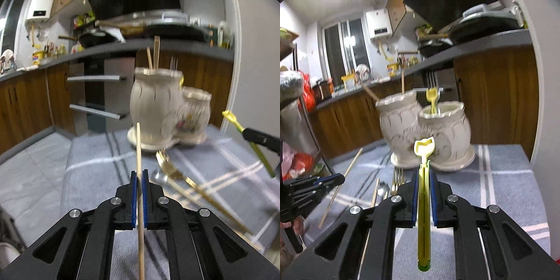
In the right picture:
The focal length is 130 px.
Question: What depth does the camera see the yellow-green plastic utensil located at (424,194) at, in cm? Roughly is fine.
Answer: 10 cm.

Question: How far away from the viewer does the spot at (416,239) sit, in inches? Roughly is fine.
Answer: 5 in.

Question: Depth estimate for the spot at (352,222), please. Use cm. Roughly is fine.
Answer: 5 cm.

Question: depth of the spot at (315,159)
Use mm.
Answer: 605 mm.

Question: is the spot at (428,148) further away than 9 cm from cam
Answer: Yes.

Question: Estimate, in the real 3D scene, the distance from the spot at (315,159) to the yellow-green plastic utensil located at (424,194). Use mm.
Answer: 807 mm.

